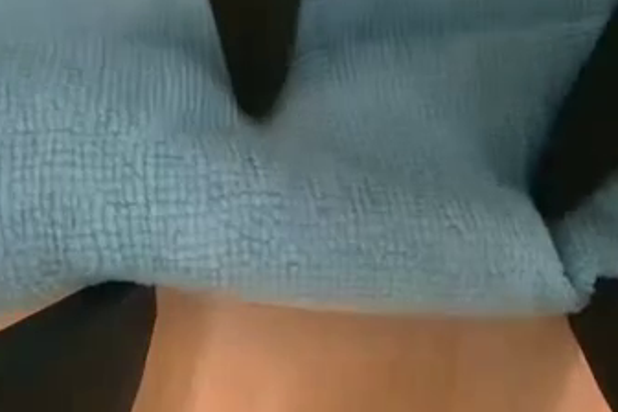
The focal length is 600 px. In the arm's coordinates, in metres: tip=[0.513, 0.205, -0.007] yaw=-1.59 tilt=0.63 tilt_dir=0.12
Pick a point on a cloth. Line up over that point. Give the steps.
Cloth: pixel (567, 265)
Spot straight below the gripper: (385, 294)
Error right in the picture ≈ 0.031 m
Error up in the picture ≈ 0.004 m
Picture right, in the arm's axes = (cos(yaw), sin(yaw)) = (cos(-1.59), sin(-1.59)) = (-0.019, -1.000)
Picture up, in the arm's axes = (-sin(yaw), cos(yaw)) = (1.000, -0.019)
Move = error right * picture right + error up * picture up = 0.031 * (-0.019, -1.000) + 0.004 * (1.000, -0.019) = (0.003, -0.031) m
New position = tip + move = (0.513, 0.205) + (0.003, -0.031) = (0.516, 0.174) m
Length of the move = sqrt(0.003^2 + (-0.031)^2) = 0.031 m
Lined up already (within 0.02 m)? 0.031 >= 0.02, so no
